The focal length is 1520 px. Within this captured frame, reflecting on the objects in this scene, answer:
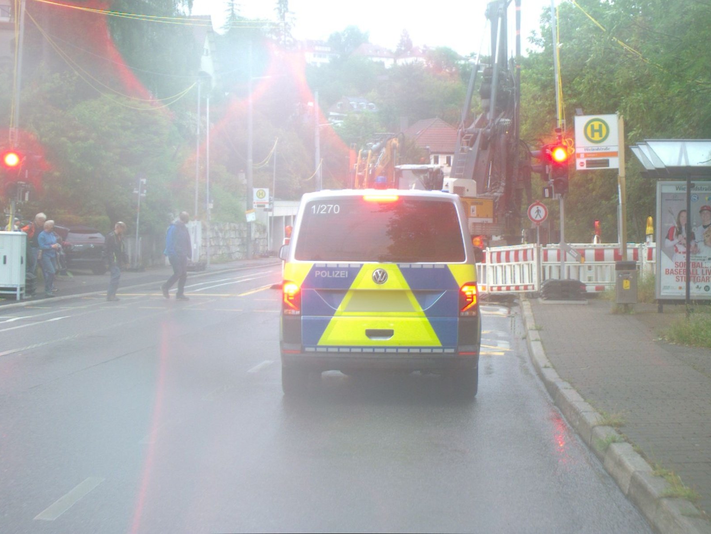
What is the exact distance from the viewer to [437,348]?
44.5 feet

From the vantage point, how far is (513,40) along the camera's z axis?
212 ft

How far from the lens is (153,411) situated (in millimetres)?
12596

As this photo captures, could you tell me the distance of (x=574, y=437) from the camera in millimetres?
11728

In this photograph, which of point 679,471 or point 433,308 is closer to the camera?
point 679,471

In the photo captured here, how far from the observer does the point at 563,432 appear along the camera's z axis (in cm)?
1183

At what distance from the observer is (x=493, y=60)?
6441cm

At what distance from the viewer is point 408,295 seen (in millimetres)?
15840

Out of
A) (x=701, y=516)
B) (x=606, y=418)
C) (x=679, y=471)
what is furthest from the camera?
(x=606, y=418)

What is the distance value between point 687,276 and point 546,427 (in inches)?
561

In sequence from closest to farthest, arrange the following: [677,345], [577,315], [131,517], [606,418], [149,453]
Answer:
[131,517], [149,453], [606,418], [677,345], [577,315]

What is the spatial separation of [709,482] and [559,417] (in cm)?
446

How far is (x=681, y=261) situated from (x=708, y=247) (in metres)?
0.51

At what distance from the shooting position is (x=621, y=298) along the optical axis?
1177 inches

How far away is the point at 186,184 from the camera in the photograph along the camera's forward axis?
203 feet

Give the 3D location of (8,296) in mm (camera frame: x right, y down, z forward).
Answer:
(-6723, 567, 29418)

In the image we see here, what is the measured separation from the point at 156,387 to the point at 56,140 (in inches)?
854

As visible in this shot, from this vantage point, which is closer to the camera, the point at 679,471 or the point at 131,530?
the point at 131,530

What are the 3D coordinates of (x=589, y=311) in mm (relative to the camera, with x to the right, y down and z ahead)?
(3983, 742, 25934)

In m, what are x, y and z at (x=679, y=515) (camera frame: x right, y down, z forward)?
(1.60, 1.22, 7.57)

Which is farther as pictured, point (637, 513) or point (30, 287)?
point (30, 287)

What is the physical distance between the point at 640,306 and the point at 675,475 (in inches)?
683

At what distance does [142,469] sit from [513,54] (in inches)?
2224
